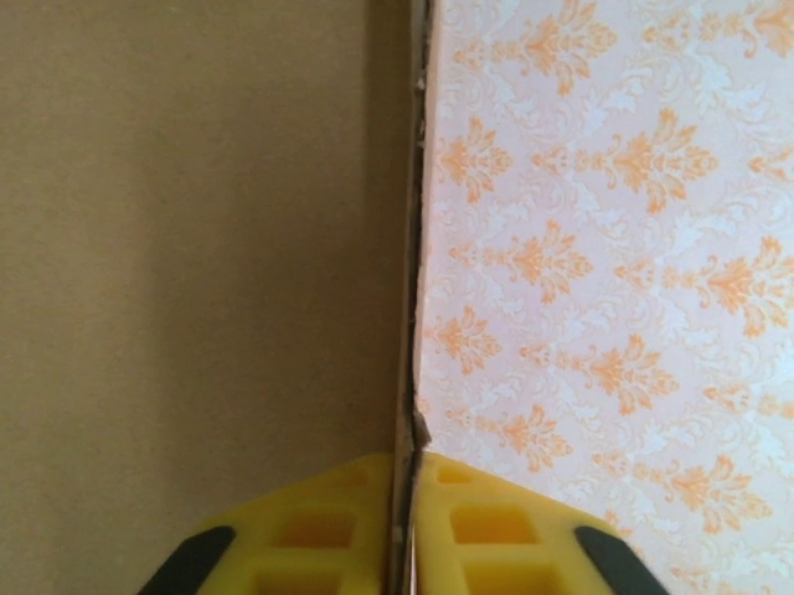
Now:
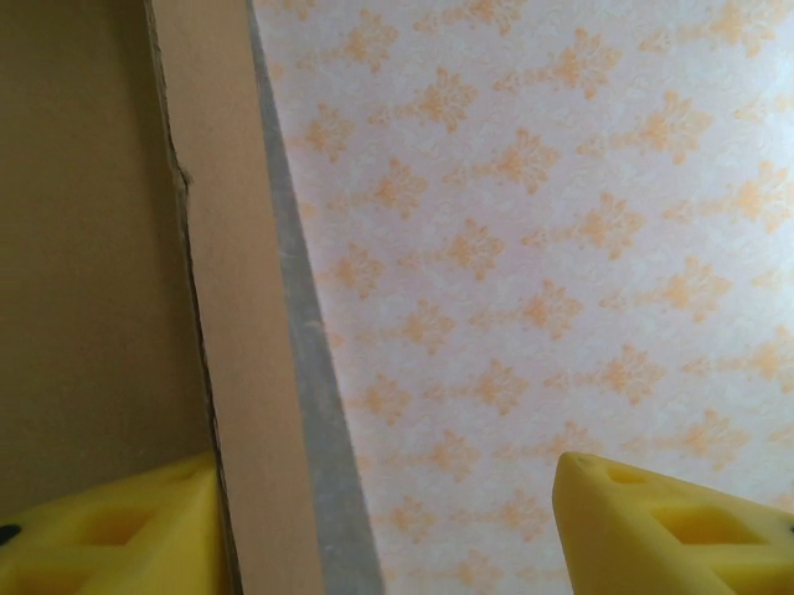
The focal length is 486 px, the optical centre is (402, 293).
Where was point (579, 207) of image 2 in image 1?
out of view
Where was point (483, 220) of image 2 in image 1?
[692, 115]
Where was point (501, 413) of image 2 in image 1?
[622, 410]
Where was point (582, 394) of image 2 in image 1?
[763, 428]
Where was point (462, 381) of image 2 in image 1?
[578, 349]
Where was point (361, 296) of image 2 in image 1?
[470, 197]
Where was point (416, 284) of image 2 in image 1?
[551, 197]
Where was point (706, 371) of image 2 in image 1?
out of view
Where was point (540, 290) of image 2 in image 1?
[753, 252]
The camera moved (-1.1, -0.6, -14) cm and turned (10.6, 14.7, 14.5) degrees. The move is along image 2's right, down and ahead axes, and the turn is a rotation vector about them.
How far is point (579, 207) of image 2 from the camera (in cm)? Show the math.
Same point in image 1: out of view, so can't triangulate
Depth ≈ 44.2 cm
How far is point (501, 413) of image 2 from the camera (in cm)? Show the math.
Same point in image 1: (622, 410)
Lens distortion: small
With the camera's turn undone = (622, 410) rotated by (-10.6, -14.7, -14.5) degrees = (525, 452)
Shift in y = 452 - 413 = 39 px
Pixels from centre = 452 - 293 = 159 px
Depth = (focal length × move down - pixels from centre × move ahead) / shift = (486 × (-0.6) - 159 × (-14)) / 39 = (-291.6 - (-2226)) / 39 = 1934.4 / 39 = 49.6 cm
